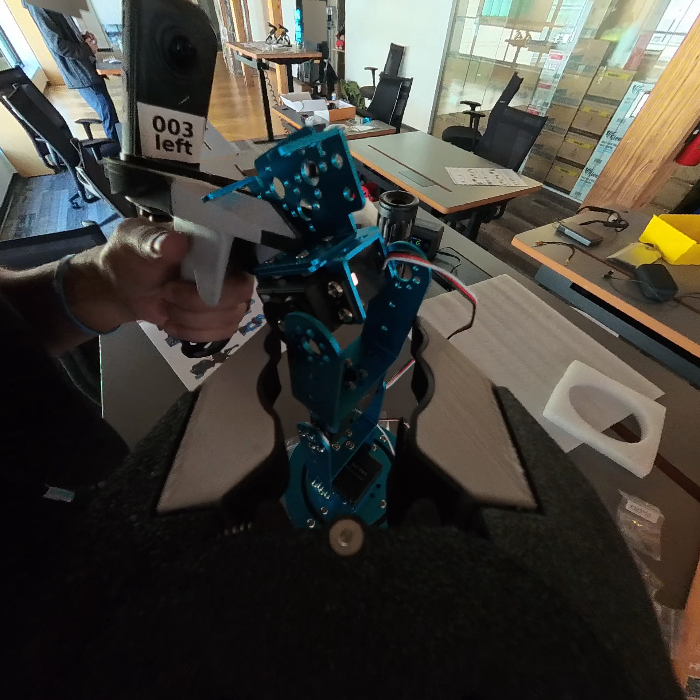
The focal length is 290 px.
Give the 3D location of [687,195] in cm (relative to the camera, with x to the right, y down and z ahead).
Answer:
(312.8, -143.3, 272.5)

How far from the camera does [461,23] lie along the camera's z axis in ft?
12.550

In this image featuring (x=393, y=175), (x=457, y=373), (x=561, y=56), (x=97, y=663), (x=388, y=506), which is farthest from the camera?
(x=561, y=56)

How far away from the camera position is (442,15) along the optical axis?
397.9cm

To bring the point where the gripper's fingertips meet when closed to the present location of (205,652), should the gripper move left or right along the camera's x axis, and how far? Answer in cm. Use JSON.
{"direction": "left", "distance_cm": 1.9}

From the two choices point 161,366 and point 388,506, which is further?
point 161,366

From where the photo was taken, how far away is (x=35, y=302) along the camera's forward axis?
8.59 inches

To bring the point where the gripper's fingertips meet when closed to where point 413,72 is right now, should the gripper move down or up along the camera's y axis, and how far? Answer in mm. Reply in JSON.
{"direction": "up", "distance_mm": 4422}

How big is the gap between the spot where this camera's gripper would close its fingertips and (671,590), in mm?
416

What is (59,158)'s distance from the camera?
269.5 centimetres

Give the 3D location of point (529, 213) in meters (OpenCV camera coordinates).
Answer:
(1.980, -1.507, 3.232)

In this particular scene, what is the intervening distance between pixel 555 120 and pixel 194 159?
470.6 centimetres

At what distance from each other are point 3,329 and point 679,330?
1408 millimetres

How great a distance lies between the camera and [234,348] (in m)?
0.461

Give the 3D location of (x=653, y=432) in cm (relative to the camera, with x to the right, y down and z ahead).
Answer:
(38.1, 10.4, 36.8)

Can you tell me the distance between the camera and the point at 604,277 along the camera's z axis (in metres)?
1.061

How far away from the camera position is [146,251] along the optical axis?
0.529 ft

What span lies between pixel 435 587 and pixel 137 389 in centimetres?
47.8

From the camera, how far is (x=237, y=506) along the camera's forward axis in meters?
0.064

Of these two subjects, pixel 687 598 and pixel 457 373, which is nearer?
pixel 457 373

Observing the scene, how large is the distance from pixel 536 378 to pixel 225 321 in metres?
0.432

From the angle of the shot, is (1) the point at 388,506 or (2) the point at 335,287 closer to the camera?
(2) the point at 335,287

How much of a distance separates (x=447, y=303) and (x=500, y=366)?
15.2 cm

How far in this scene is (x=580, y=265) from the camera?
110.7 centimetres

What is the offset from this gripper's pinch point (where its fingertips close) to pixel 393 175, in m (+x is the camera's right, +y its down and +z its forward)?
(0.269, -1.046, 1.638)

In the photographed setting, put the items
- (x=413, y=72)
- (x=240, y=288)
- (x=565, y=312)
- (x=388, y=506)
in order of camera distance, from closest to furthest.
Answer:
(x=240, y=288), (x=388, y=506), (x=565, y=312), (x=413, y=72)

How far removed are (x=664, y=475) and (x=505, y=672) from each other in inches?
19.24
